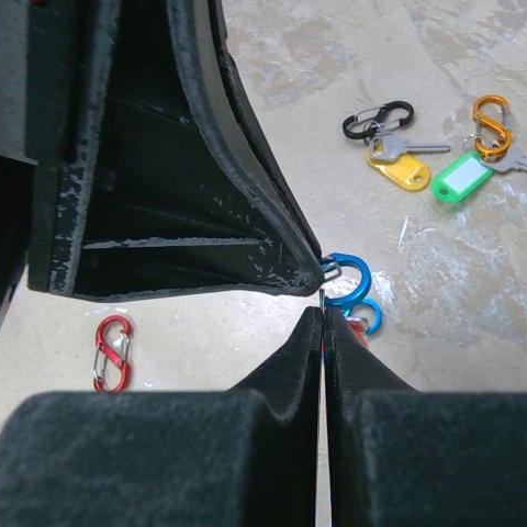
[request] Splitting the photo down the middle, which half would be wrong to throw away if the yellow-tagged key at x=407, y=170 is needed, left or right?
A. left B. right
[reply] B.
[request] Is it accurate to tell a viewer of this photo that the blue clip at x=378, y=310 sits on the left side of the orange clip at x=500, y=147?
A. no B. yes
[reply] B.
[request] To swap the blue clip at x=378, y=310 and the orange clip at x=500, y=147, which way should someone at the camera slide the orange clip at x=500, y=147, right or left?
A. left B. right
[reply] A.
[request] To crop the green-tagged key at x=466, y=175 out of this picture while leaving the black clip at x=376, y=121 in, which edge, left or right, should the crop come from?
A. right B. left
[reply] A.
